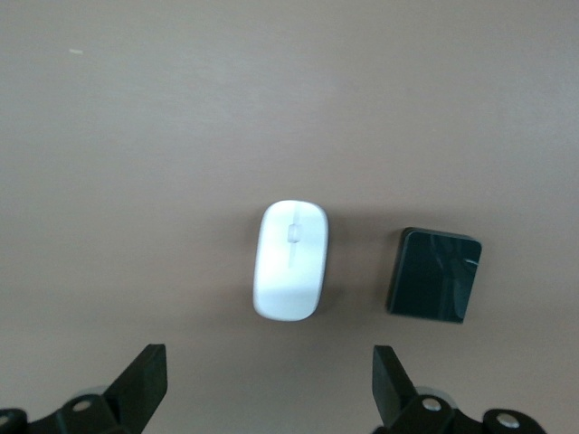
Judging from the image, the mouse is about 0.11 m long.
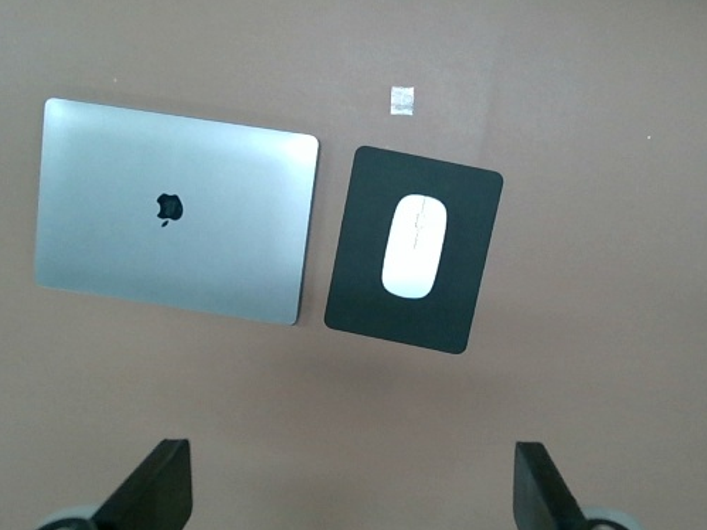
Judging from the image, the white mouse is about 0.11 m long.
